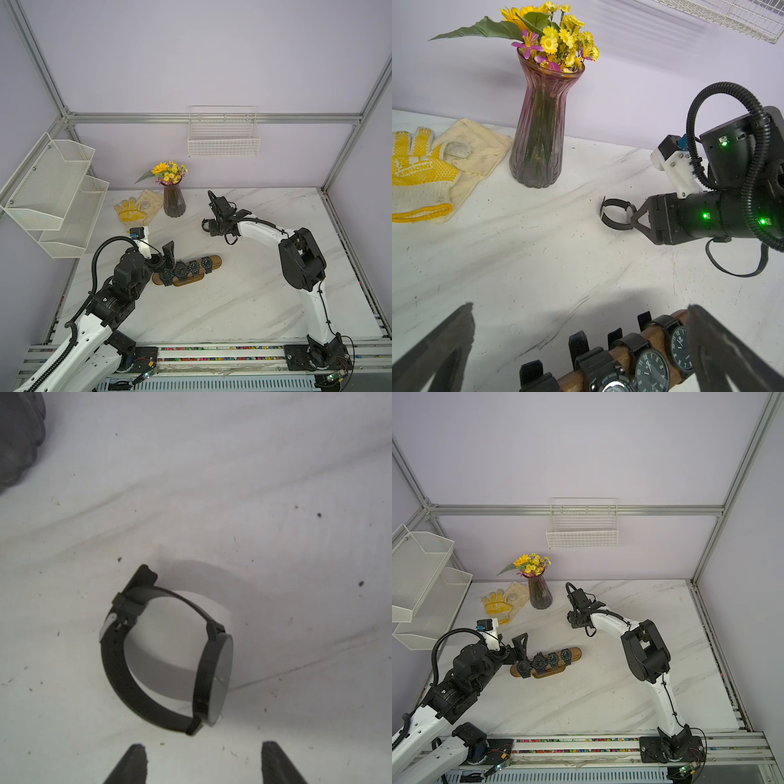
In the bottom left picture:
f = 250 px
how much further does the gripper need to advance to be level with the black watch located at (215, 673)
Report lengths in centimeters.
~2.2 centimeters.
